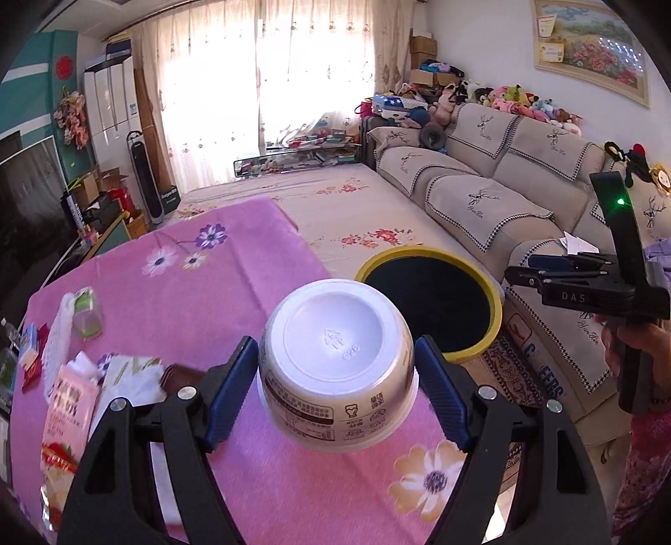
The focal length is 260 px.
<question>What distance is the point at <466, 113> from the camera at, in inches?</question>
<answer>63.6 in</answer>
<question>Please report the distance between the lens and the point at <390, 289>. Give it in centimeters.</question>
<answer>46.1 cm</answer>
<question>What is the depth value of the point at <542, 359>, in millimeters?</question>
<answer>768 mm</answer>
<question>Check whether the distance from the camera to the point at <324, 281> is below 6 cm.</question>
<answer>no</answer>
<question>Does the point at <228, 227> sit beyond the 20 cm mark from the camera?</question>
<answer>yes</answer>
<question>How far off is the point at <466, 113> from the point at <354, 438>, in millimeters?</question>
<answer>2355 mm</answer>
